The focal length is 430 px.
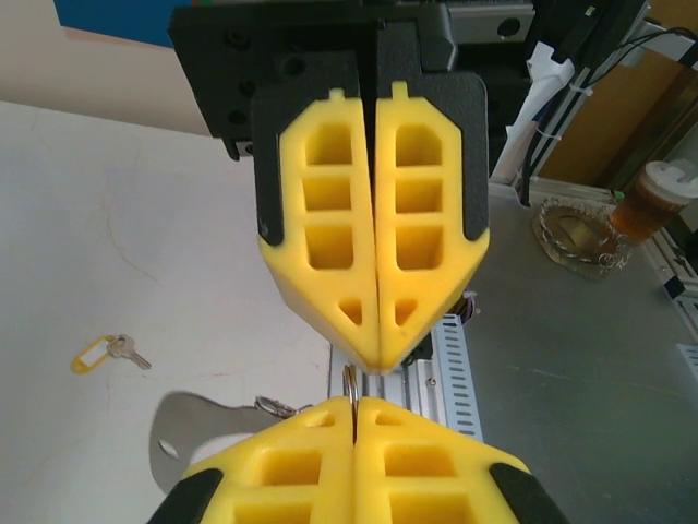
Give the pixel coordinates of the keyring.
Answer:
(350, 382)

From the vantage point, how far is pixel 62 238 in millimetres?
539

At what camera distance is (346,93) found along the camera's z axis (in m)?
0.099

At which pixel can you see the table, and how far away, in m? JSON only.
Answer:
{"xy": [109, 197], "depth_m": 0.600}

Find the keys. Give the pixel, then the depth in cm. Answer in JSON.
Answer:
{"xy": [106, 353], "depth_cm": 45.2}

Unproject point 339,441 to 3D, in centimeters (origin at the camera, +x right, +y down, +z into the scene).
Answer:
(-0.2, 3.1, 7.3)

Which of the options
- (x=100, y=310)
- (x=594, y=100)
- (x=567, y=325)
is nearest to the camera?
(x=100, y=310)

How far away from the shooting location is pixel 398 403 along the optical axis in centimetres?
48.2

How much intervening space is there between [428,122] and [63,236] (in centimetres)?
58.6

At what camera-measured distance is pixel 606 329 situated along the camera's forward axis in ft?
2.020

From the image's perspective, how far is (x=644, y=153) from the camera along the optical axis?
3.194 ft

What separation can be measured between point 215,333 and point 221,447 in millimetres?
128

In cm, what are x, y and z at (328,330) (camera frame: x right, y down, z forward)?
(-0.5, 1.6, 9.7)

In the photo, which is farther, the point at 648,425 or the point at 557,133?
the point at 557,133

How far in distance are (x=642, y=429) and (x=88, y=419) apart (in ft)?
2.039

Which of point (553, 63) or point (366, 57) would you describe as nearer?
point (366, 57)

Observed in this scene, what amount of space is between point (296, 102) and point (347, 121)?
13 millimetres

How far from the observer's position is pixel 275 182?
9.5cm

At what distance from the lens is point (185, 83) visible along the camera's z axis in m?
0.697

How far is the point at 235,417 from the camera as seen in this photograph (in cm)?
43.5
